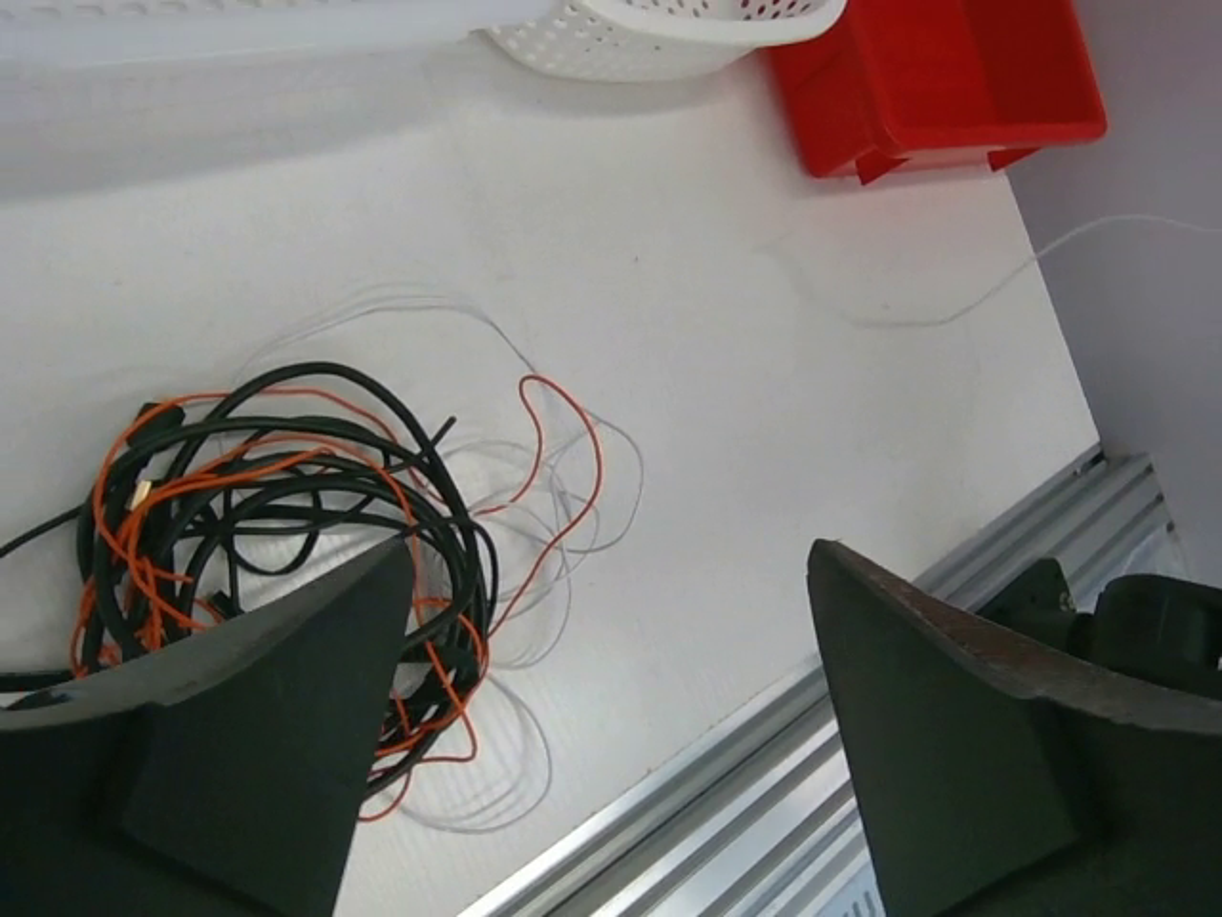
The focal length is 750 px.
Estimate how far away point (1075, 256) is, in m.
0.69
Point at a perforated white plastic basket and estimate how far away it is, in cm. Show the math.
Location: (592, 39)
Edges: (495, 41), (800, 41)
Apparent size = 800 − 495 = 305 px
Actual size ≈ 16.5 cm
Distance = focal length × actual size / apparent size = 750 × 16.5 / 305 = 40.6 cm
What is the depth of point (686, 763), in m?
0.41
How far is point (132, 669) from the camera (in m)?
0.09
